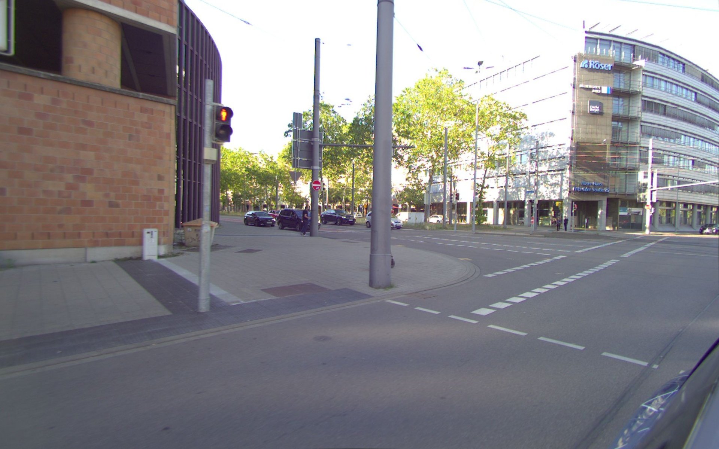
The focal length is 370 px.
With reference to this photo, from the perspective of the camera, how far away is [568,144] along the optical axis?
48.4m

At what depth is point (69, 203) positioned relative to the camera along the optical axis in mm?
9423

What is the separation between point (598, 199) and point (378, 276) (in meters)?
58.0

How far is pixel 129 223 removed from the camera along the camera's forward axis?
10.3 meters

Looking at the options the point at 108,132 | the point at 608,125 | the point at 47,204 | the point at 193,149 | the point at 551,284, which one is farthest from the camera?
the point at 608,125

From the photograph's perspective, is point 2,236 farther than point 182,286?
Yes

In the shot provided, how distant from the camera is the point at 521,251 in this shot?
15.9 m

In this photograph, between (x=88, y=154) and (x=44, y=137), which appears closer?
(x=44, y=137)

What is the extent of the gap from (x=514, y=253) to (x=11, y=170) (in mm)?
16118

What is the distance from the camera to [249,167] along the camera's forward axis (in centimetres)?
6035

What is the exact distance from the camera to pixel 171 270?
28.5 feet

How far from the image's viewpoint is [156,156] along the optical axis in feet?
35.2

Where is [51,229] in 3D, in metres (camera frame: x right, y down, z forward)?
(-7.49, 0.22, 9.17)

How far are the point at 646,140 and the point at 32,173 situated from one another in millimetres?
61747

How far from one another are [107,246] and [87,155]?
7.63 feet

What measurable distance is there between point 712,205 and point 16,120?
275 feet

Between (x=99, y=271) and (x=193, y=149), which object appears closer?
(x=99, y=271)

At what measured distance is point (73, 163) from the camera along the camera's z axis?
9.46 m

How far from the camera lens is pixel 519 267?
443 inches

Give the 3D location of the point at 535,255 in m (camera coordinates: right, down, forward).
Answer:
(7.16, 1.33, 14.70)

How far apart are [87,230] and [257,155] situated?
5345 cm

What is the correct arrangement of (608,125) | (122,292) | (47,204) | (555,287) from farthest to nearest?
(608,125) → (47,204) → (555,287) → (122,292)

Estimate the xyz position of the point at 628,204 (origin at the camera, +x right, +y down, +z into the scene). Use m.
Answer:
(37.84, -2.12, 51.45)
